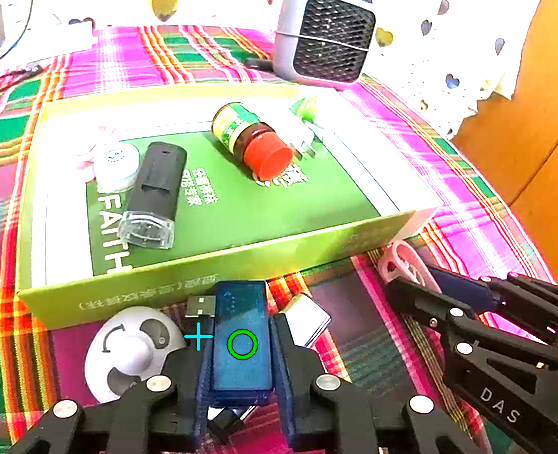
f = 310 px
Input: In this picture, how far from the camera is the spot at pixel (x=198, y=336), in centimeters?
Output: Around 9.6 cm.
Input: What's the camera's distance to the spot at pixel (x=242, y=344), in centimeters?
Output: Looks like 10.4 cm.
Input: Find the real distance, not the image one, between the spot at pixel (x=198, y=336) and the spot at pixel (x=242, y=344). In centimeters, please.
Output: Looks like 1.7 cm.
